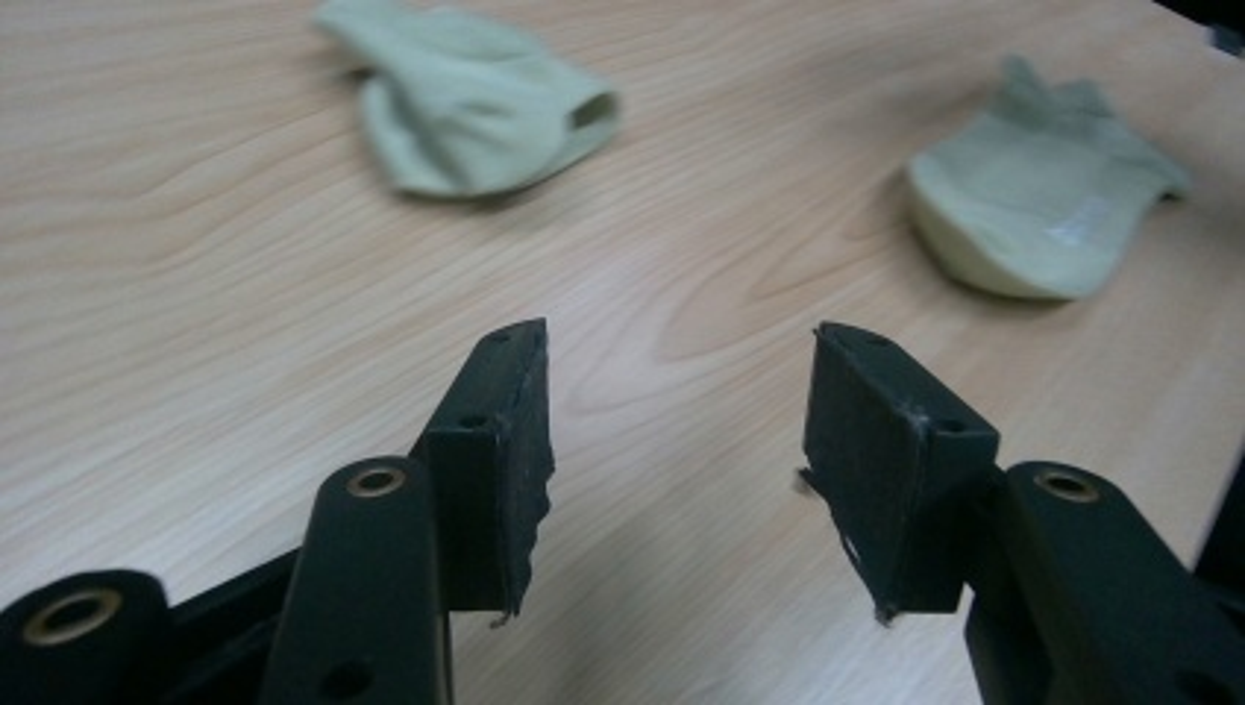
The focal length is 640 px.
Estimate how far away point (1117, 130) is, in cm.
29.5
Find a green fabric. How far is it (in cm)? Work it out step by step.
Pixel: (485, 113)
Opposite edges: (362, 98), (615, 98)
Span in pixels = 615 - 362 = 253 px
Physical span ~ 7.6 cm
Depth = focal length * physical span / span in pixels = 640 * 7.6 / 253 = 19.2 cm
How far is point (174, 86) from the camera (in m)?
0.19
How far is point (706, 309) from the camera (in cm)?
17.7
